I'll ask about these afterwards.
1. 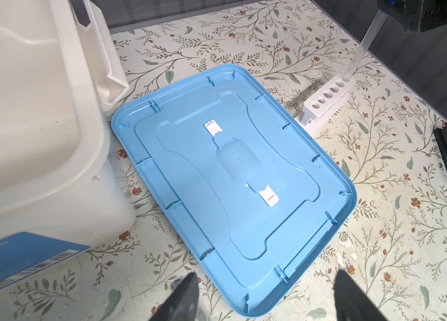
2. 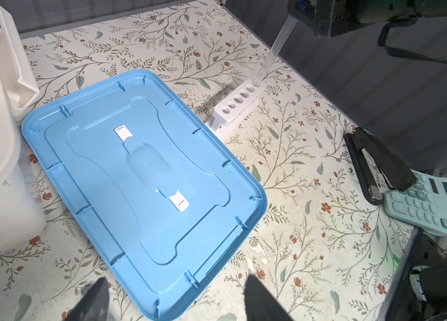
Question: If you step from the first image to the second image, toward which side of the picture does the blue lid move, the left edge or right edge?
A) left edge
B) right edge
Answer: A) left edge

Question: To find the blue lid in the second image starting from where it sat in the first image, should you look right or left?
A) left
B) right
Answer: A) left

